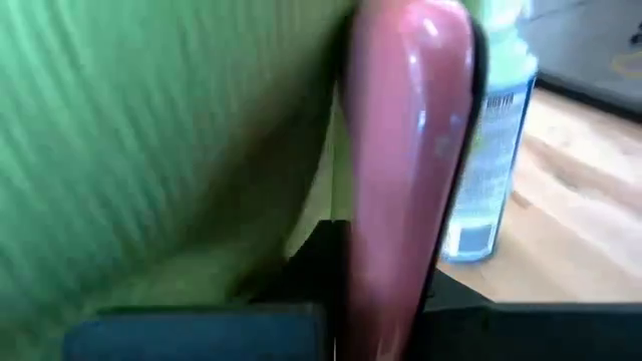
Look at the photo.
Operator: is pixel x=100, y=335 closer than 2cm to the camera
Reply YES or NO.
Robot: NO
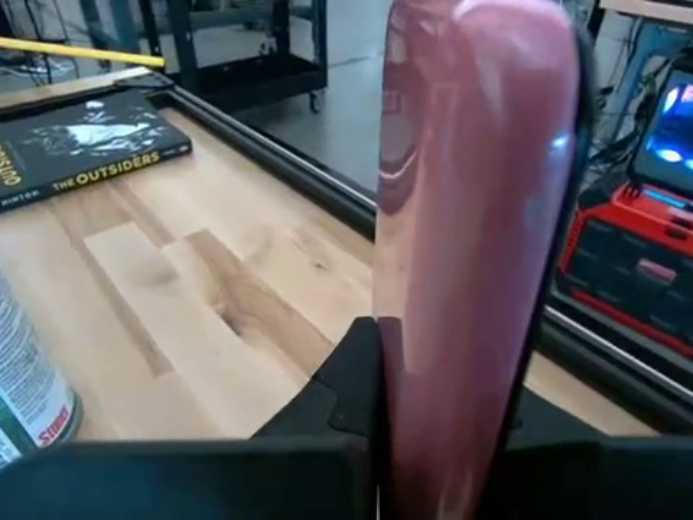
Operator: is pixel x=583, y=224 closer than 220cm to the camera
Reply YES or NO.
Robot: YES
